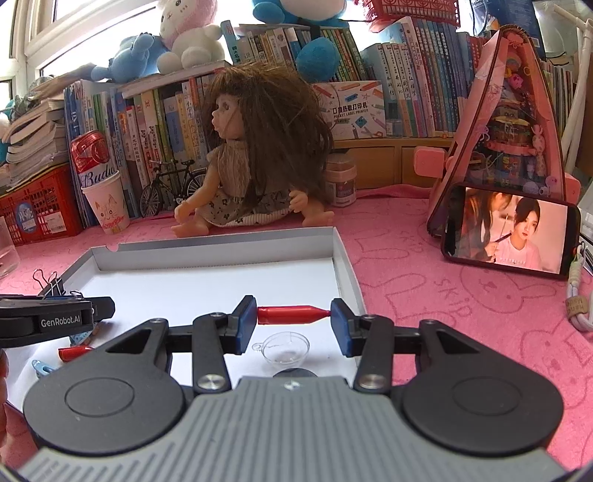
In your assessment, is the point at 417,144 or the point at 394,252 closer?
the point at 394,252

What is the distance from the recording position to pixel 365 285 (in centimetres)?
23.9

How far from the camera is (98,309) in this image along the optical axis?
179 millimetres

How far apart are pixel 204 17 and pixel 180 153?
289 mm

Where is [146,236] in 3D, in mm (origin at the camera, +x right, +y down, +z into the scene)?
(-233, 0, 395)

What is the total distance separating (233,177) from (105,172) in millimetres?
233

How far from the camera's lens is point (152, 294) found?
0.25 m

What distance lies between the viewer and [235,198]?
385mm

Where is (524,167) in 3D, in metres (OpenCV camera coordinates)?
(0.254, -0.077, 0.218)

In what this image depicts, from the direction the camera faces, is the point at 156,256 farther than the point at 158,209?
No

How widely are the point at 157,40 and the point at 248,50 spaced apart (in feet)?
0.70

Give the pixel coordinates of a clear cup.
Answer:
(285, 350)

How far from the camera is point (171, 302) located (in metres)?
0.23

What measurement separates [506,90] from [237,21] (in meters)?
0.45

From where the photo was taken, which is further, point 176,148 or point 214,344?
point 176,148

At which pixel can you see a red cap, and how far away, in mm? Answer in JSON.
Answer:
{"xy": [291, 314], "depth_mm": 144}

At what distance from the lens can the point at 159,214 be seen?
455 mm

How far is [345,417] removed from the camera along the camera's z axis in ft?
0.15

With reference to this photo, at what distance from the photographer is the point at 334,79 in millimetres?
409
